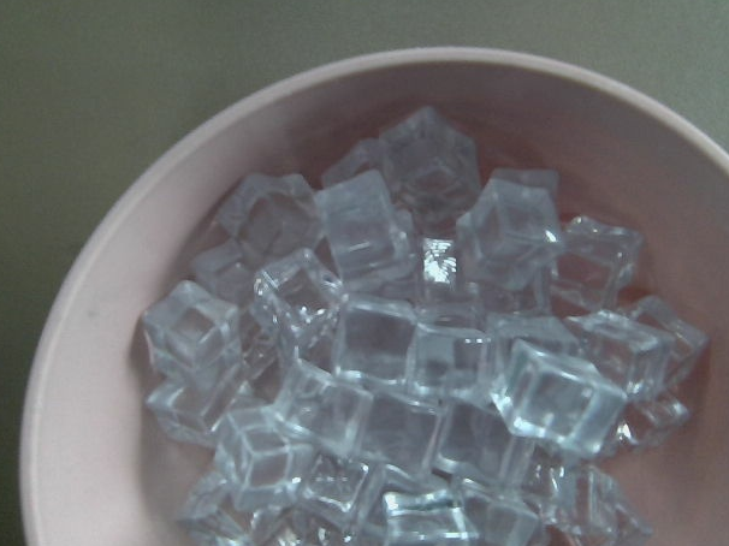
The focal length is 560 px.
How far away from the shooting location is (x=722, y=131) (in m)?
0.23

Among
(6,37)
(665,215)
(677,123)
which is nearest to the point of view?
(677,123)

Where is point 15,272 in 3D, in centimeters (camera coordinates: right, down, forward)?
(-14.1, 0.0, 22.5)

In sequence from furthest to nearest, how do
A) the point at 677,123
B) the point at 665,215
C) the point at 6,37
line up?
the point at 6,37 > the point at 665,215 > the point at 677,123

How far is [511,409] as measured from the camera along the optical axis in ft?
0.49

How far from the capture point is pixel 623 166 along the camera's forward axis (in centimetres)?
15.0

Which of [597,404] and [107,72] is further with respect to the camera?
[107,72]

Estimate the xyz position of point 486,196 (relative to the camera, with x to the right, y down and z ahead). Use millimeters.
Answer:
(35, -22, 160)

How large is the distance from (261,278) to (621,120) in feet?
0.35

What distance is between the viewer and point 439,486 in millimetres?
168

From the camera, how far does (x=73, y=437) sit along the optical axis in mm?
142

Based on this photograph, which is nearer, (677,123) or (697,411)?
(677,123)

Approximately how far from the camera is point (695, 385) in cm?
17.1

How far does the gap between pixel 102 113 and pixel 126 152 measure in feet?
0.06

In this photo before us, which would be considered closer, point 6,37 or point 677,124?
point 677,124

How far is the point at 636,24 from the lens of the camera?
0.23 meters

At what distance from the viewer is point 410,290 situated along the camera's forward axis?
0.529 feet

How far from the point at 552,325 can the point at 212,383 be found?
10.4cm

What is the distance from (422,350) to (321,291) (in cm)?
3.4

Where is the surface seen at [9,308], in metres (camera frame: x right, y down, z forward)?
(-0.144, 0.014, 0.225)

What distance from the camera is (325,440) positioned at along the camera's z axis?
0.540 feet

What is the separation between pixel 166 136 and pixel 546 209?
15.2 cm

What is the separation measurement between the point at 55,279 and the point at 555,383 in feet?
0.64
